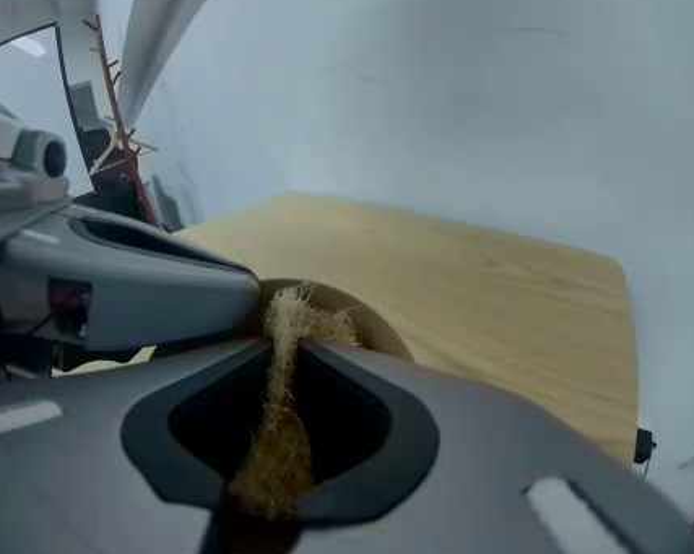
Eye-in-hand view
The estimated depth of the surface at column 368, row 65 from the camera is two hundred seventy-three millimetres.
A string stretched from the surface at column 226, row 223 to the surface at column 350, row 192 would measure two hundred thirty-six millimetres.
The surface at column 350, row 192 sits four hundred thirty-three millimetres from the camera.
